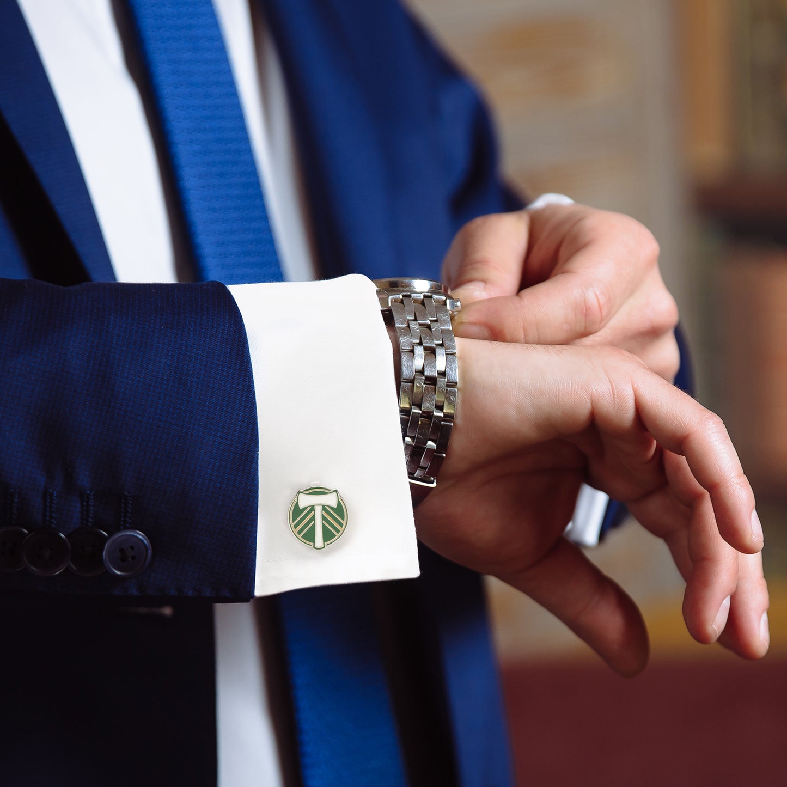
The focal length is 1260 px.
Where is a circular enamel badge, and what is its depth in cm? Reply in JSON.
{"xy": [318, 516], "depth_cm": 38.3}
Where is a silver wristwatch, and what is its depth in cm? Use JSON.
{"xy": [423, 368], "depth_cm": 39.5}
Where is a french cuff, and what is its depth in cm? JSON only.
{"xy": [327, 436], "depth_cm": 38.6}
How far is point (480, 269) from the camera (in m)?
0.455
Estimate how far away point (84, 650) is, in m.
0.425
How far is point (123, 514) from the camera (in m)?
0.371
